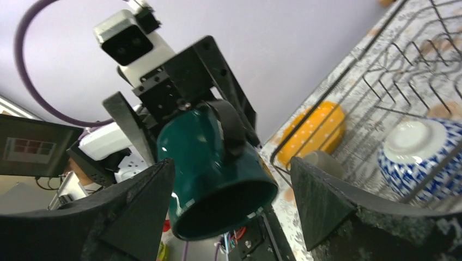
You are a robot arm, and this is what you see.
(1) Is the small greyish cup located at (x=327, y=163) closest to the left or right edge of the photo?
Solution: Right.
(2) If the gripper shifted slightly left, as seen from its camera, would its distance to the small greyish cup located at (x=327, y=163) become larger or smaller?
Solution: Larger.
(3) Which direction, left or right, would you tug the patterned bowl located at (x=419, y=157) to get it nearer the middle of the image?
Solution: Left.
